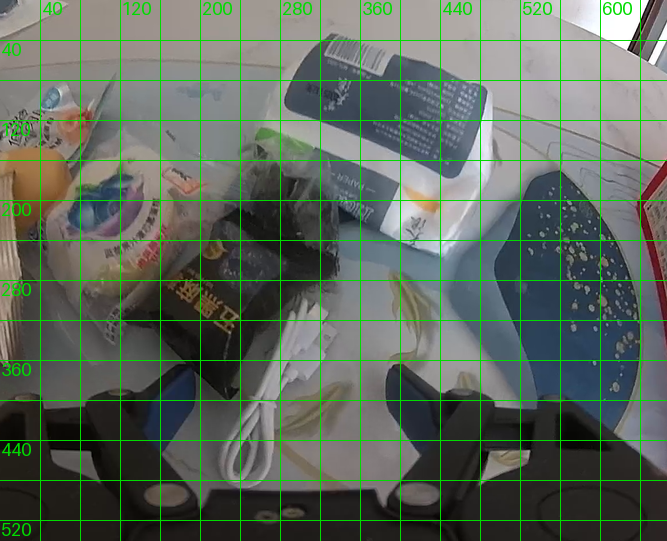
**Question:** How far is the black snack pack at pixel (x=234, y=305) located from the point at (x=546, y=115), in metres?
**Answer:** 0.284m

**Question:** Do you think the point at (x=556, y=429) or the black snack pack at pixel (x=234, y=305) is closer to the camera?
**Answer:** the point at (x=556, y=429)

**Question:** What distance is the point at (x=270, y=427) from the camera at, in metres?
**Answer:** 0.147m

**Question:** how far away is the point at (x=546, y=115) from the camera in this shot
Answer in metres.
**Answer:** 0.291m

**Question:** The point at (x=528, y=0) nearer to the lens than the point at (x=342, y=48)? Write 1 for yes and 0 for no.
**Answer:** 0

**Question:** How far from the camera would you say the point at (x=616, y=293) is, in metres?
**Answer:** 0.207m

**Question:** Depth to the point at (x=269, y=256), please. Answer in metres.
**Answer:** 0.162m

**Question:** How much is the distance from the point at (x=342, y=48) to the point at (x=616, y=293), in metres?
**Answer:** 0.199m

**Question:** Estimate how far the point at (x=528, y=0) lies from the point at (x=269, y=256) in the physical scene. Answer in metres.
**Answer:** 1.209m

